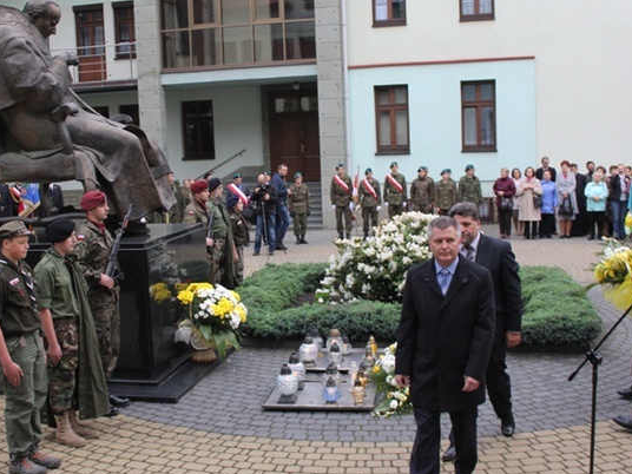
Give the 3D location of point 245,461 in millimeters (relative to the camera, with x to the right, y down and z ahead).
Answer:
(-520, 1660, 5802)

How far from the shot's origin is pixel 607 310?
11081mm

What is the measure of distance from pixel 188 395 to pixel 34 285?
90.2 inches

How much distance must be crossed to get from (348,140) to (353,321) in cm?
1520

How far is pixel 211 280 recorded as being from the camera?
10.8 meters

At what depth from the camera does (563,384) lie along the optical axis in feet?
24.9

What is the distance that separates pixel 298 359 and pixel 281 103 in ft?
65.1

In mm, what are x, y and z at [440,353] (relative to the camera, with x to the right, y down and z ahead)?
(754, 705, 4832)

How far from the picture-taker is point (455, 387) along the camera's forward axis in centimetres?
480

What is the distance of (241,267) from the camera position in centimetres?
1226

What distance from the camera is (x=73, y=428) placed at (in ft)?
20.8

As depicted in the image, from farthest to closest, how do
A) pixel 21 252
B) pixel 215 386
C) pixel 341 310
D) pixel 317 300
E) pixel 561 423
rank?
pixel 317 300 → pixel 341 310 → pixel 215 386 → pixel 561 423 → pixel 21 252

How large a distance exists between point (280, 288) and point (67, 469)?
5848 mm

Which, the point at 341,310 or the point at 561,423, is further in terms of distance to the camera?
the point at 341,310

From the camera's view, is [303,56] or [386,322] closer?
[386,322]

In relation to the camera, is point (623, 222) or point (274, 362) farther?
point (623, 222)

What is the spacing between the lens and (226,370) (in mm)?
8353

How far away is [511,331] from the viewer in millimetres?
5833

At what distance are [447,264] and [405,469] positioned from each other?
1663 millimetres

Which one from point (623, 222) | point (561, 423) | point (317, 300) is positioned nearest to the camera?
point (561, 423)

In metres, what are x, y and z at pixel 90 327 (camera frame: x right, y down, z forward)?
(-1.81, 0.72, 6.20)

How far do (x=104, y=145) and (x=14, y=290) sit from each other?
126 inches

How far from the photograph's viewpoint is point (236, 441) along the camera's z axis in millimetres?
6241
